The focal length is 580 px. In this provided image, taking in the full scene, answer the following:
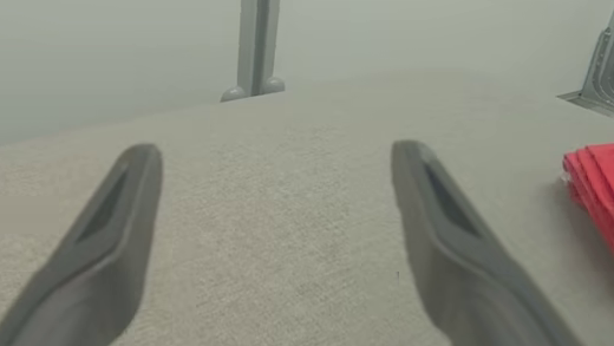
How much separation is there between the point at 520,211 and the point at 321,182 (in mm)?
123

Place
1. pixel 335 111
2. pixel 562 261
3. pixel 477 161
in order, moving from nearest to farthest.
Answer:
1. pixel 562 261
2. pixel 477 161
3. pixel 335 111

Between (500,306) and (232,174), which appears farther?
(232,174)

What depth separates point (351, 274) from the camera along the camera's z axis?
0.970ft

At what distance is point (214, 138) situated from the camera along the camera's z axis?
416 mm

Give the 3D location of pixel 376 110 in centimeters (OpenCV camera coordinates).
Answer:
(5.8, -5.4, 49.3)

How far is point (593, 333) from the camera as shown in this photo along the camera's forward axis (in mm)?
286

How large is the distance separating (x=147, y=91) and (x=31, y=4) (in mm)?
182

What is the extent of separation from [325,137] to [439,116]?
0.374ft

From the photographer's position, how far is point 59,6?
2.044ft

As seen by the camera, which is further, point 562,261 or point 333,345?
point 562,261

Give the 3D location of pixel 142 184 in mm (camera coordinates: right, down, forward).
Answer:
(-26, 2, 90)

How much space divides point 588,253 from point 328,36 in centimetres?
61.6

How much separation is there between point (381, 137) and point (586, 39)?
1109 millimetres

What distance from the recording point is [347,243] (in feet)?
1.042

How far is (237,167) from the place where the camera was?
1.245ft

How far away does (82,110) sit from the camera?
0.699 metres

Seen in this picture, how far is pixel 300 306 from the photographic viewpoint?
0.895ft

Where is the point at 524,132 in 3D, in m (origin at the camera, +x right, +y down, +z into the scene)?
(0.177, -0.033, 0.480)

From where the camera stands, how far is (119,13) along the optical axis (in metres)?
0.668

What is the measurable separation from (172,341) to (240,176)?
0.139 meters

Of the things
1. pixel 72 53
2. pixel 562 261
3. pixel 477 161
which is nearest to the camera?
pixel 562 261
